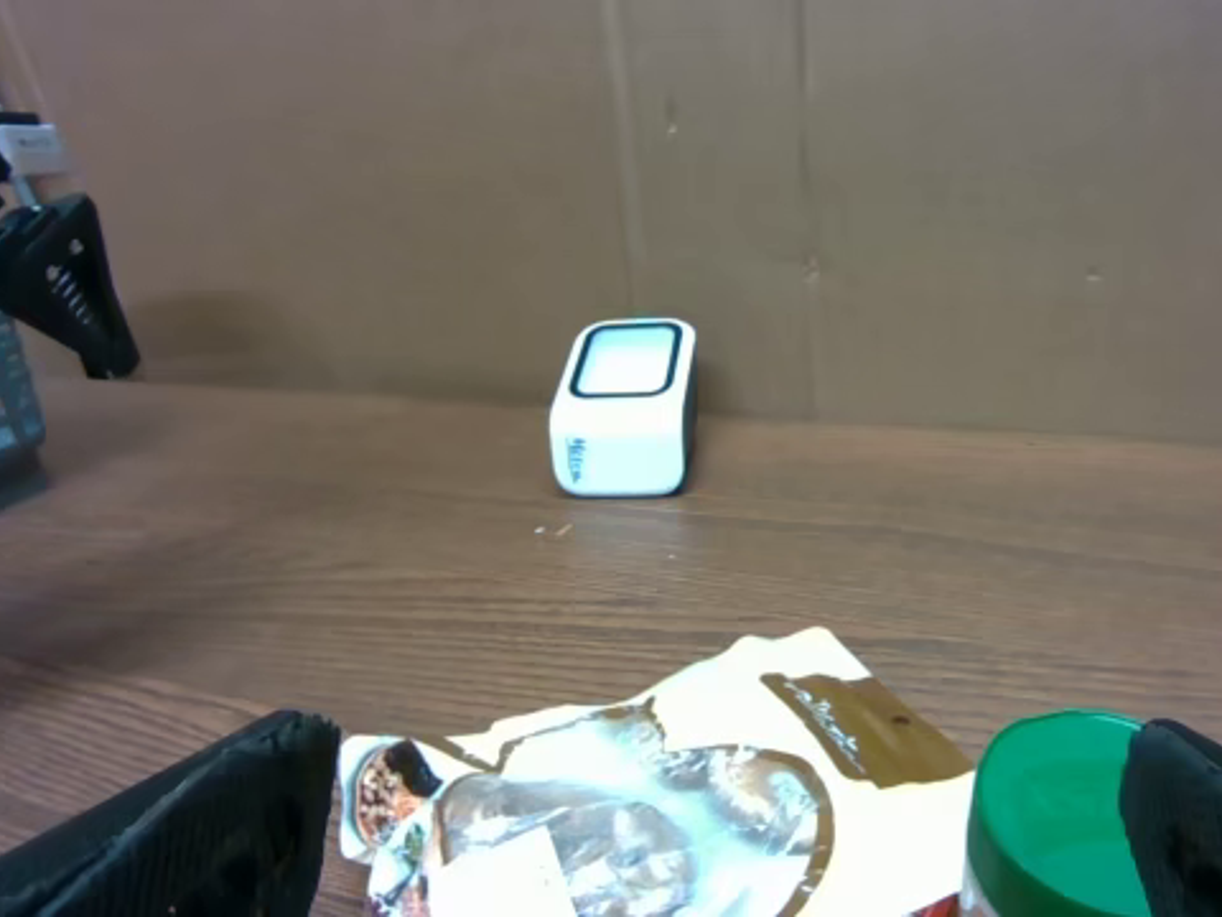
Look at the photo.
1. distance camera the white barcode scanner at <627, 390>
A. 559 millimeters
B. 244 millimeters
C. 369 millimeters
A. 559 millimeters
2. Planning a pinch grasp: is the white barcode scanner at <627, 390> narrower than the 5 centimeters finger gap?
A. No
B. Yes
A. No
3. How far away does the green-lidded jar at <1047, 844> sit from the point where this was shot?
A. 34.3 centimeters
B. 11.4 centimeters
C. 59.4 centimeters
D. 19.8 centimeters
D. 19.8 centimeters
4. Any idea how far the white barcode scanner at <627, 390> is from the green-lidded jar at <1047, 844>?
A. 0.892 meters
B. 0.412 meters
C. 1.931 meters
B. 0.412 meters
